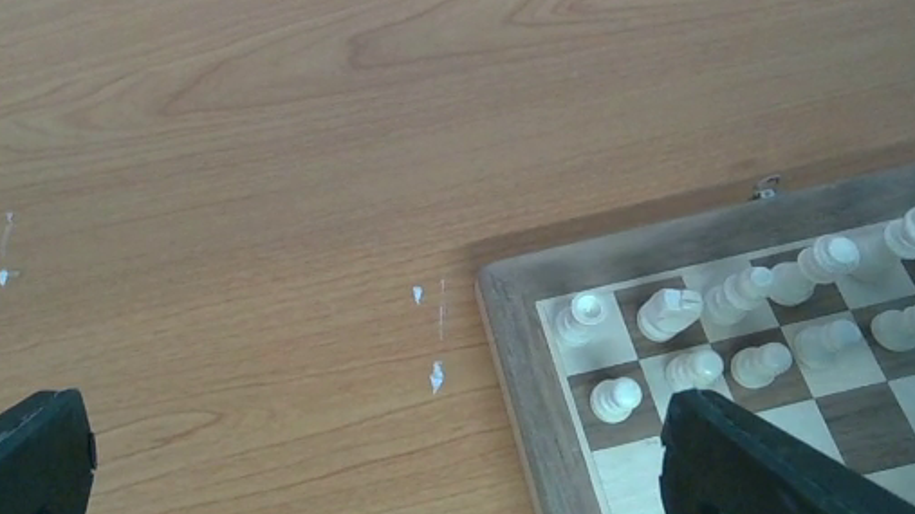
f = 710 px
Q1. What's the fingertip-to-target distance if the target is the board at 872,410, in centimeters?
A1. 27.1 centimeters

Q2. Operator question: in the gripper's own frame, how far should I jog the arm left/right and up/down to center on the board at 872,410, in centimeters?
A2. 19.5 centimeters right and 12.5 centimeters down

